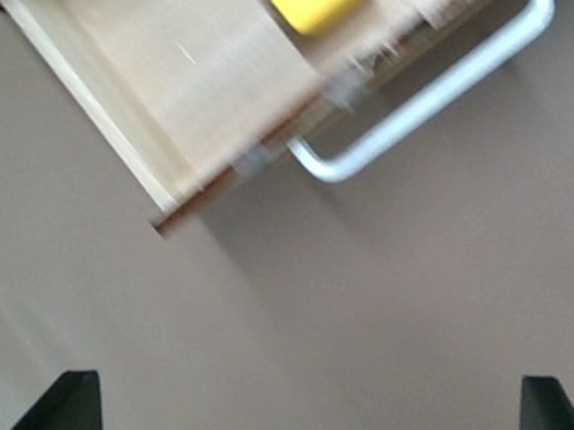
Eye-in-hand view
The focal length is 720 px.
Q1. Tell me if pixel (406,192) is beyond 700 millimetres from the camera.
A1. No.

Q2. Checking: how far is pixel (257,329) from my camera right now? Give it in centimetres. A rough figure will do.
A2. 59

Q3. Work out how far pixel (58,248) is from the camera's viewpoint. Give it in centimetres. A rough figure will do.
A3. 63

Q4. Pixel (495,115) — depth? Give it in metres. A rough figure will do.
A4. 0.51

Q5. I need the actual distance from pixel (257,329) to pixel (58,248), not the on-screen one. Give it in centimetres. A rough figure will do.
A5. 18

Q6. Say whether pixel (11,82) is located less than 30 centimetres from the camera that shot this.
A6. No.

